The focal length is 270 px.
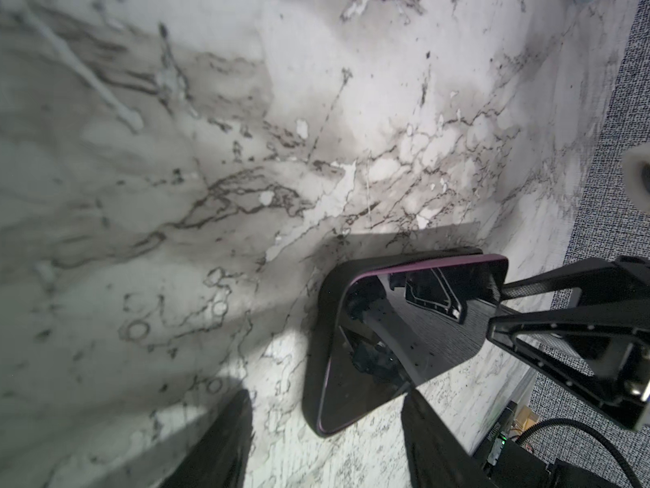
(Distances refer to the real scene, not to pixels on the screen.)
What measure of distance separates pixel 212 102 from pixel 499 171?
20.7cm

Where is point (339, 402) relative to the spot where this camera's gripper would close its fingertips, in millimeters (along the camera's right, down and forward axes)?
(7, 10, 22)

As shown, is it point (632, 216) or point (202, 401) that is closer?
point (202, 401)

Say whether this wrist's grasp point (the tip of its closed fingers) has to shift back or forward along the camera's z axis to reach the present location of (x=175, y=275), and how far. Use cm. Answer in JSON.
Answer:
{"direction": "back", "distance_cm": 2.1}

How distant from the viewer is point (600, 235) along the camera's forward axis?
521 millimetres

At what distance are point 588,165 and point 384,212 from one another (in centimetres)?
52.4

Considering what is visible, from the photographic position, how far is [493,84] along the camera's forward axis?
16.7cm

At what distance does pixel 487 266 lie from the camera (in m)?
0.168

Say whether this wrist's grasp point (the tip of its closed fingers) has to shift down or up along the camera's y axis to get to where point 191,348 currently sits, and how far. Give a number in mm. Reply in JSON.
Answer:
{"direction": "up", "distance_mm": 24}

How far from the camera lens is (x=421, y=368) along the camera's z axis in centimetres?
15.0

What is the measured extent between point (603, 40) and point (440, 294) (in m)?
0.402

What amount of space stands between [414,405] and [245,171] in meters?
0.082

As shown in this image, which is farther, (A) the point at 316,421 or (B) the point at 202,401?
(A) the point at 316,421

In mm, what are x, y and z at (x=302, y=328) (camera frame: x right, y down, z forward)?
(-9, 31, 107)

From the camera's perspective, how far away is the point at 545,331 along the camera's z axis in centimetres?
15.4

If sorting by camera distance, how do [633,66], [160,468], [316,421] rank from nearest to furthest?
[160,468]
[316,421]
[633,66]

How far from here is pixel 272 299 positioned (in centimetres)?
9.4

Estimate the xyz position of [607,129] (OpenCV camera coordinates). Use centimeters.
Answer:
(51.0, -19.4, 49.8)

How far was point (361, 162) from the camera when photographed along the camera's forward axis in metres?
0.109

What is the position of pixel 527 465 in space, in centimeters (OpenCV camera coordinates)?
(27.7, 28.3, 36.7)

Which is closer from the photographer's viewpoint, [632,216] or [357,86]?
[357,86]

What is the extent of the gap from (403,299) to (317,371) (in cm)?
5.0

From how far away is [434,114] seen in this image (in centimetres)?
13.3

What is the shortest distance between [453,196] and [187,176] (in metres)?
0.149

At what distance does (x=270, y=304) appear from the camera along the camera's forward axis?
9.4 centimetres

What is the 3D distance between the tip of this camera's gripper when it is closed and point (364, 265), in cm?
5.1

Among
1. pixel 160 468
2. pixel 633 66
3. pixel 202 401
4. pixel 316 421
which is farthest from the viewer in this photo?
pixel 633 66
